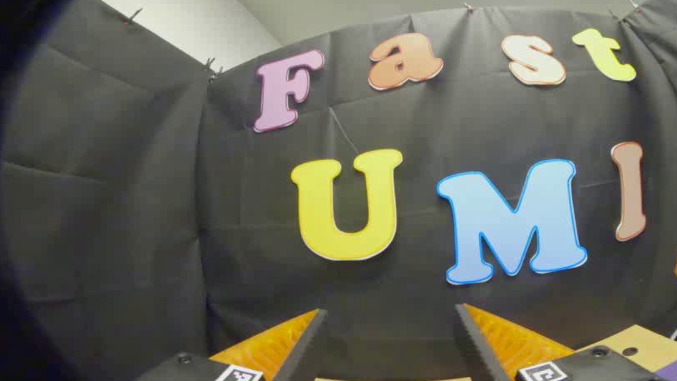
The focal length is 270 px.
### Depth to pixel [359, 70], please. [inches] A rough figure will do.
38 in

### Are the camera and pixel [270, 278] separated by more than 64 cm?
Yes

